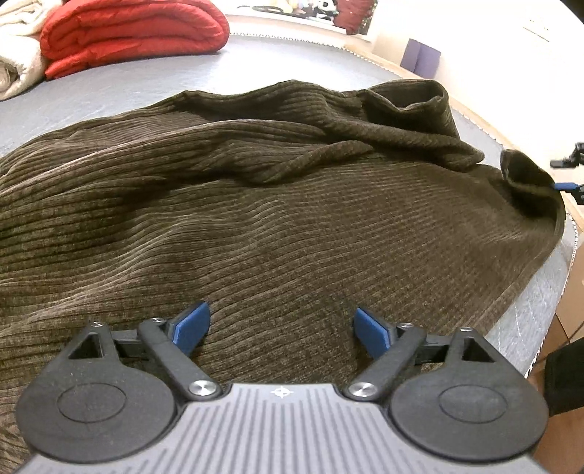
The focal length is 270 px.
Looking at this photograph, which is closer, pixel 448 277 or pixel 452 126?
pixel 448 277

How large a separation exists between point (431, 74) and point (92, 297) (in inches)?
70.55

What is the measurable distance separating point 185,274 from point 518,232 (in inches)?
16.74

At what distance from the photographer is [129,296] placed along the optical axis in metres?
0.12

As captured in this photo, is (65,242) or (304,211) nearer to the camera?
(65,242)

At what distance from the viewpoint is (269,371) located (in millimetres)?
129

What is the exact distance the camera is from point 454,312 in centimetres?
17.9

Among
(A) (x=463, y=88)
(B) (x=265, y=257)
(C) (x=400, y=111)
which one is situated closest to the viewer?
(B) (x=265, y=257)

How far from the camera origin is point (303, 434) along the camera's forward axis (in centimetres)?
4.7

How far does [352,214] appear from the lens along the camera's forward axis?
0.22 meters

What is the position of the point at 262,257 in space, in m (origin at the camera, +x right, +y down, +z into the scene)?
(-0.016, 0.005, 0.170)

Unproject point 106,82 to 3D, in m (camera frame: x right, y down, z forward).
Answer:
(-0.412, -0.379, 0.427)

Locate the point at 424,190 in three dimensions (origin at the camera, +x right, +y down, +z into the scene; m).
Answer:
(0.152, -0.065, 0.270)

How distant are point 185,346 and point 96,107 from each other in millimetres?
454

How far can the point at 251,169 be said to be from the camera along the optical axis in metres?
0.20

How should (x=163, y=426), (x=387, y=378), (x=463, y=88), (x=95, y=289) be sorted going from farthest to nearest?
(x=463, y=88) → (x=95, y=289) → (x=387, y=378) → (x=163, y=426)

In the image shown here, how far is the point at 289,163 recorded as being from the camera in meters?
0.22

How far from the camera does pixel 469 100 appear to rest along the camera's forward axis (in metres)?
1.10

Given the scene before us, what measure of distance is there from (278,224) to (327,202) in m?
0.05

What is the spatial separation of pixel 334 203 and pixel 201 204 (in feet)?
0.35

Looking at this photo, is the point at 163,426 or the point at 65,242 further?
the point at 65,242

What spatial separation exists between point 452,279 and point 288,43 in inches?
53.30

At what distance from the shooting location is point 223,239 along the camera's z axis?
0.564 ft
